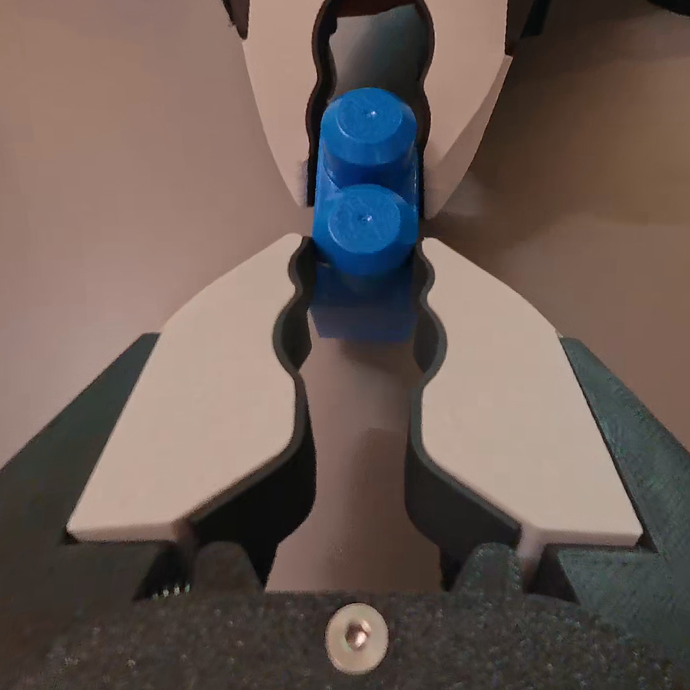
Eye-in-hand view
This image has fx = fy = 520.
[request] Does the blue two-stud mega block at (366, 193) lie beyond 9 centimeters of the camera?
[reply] yes
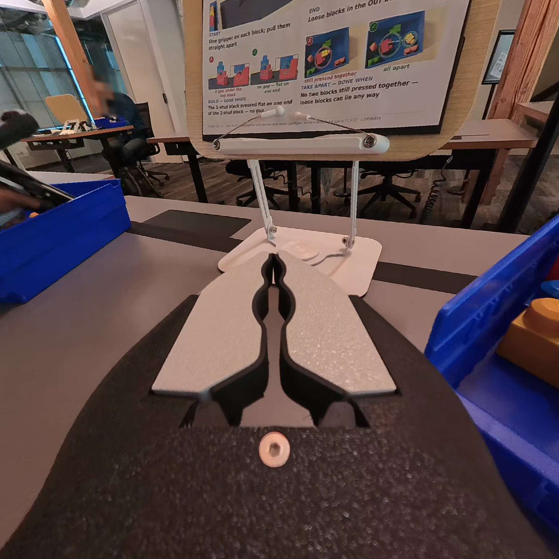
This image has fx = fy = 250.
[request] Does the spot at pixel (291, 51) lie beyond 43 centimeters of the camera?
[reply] no
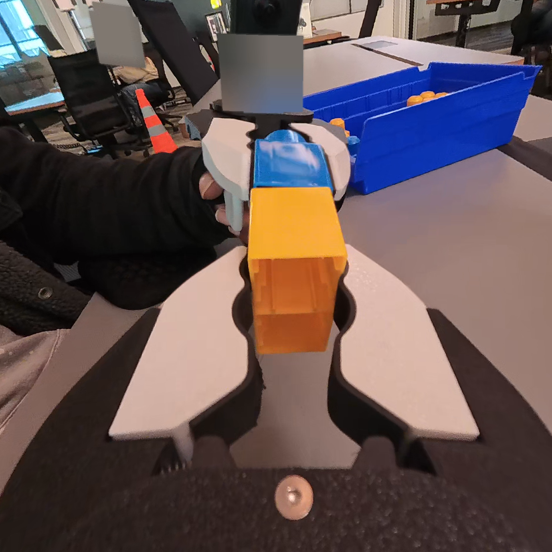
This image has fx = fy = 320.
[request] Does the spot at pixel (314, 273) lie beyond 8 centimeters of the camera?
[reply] yes
